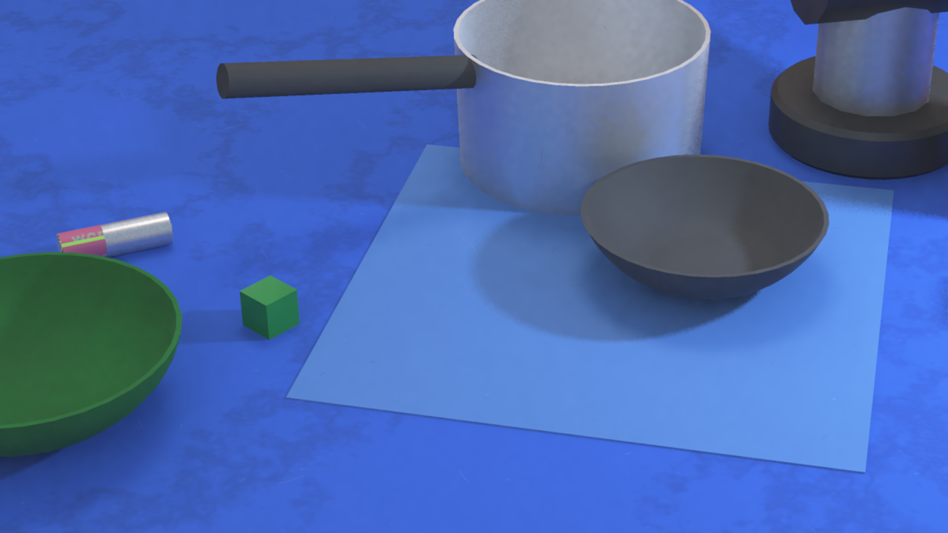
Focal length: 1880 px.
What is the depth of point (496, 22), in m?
1.306
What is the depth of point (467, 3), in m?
1.524
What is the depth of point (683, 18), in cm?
128.2
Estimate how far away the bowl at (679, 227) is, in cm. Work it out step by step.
Actual size ≈ 14.6 cm
Edge pixels: (585, 227), (827, 227)
Size in the image = 827 − 585 = 242 px
Distance = focal length × actual size ÷ size in the image = 1880 × 14.6 ÷ 242 = 113.4 cm
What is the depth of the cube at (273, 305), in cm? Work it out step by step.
Actual size ≈ 3.8 cm
Edge pixels: (242, 321), (297, 293)
Size in the image = √((297 − 242)² + (321 − 293)²) = 62 px
Distance = focal length × actual size ÷ size in the image = 1880 × 3.8 ÷ 62 = 115.2 cm
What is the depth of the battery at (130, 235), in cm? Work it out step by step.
Actual size ≈ 7.2 cm
Edge pixels: (58, 250), (171, 227)
Size in the image = √((171 − 58)² + (250 − 227)²) = 115 px
Distance = focal length × actual size ÷ size in the image = 1880 × 7.2 ÷ 115 = 117.7 cm
